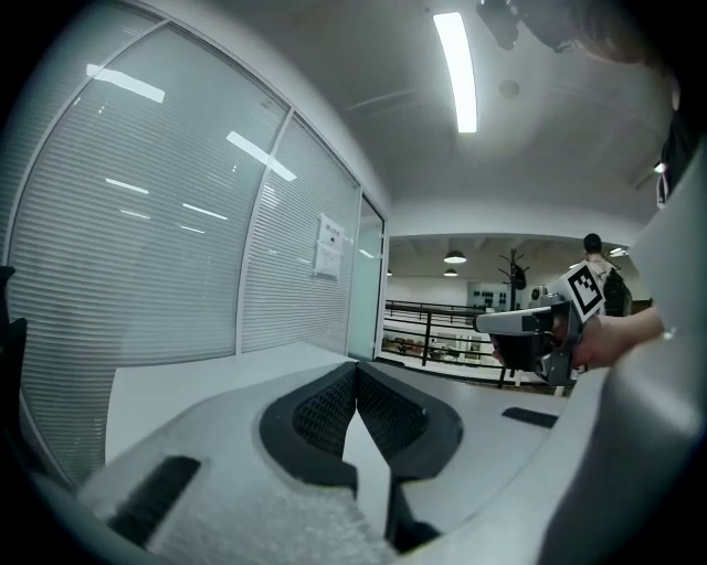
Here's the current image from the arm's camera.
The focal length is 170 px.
### Which is at a greater distance from the camera, the surface at (225, 255) or the surface at (366, 299)?
surface at (366, 299)

### Give me the depth of the surface at (485, 193). In meters, please.
2.04

### what is distance of the surface at (255, 324) to the camera
In meters, please.
0.83

